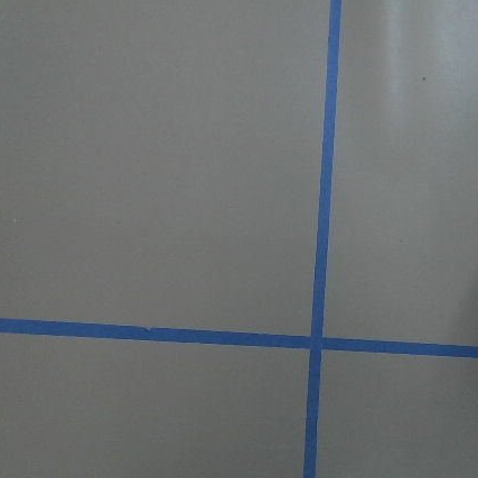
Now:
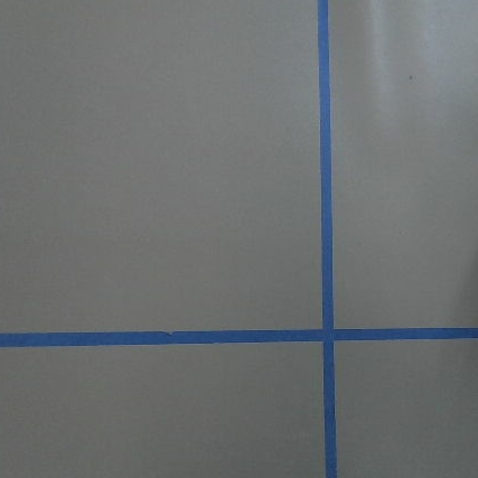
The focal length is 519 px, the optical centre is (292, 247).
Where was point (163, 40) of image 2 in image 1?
[166, 24]
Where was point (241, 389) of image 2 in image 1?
[219, 393]
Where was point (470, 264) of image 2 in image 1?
[473, 279]
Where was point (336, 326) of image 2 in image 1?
[325, 334]
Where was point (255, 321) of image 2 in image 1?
[240, 323]
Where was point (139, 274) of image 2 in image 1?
[121, 265]
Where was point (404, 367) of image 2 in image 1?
[395, 383]
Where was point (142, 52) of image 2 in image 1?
[142, 34]
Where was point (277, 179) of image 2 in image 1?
[274, 176]
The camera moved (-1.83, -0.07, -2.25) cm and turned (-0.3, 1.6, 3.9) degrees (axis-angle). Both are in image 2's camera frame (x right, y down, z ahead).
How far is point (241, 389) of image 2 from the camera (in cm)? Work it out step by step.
Match in image 1: (219, 393)
Lens distortion: small
Without the rotation = (219, 393) rotated by (0.3, -1.6, -3.9) degrees = (214, 396)
Parallax in x = 214 - 241 = -27 px
Pixels from centre = 214 - 292 = -78 px
Depth = (focal length · move right - pixels from centre · move ahead) / parallax = (519 · (-1.83) - (-78) · (-2.25)) / (-27) = (-949.77 - 175.5) / (-27) = -1125.27 / (-27) = 41.7 cm
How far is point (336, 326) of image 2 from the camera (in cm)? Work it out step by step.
Match in image 1: (325, 334)
Lens distortion: small
Without the rotation = (325, 334) rotated by (0.3, -1.6, -3.9) degrees = (316, 329)
Parallax in x = 316 - 336 = -20 px
Pixels from centre = 316 - 292 = 24 px
Depth = (focal length · move right - pixels from centre · move ahead) / parallax = (519 · (-1.83) - 24 · (-2.25)) / (-20) = (-949.77 - (-54)) / (-20) = -895.77 / (-20) = 44.8 cm
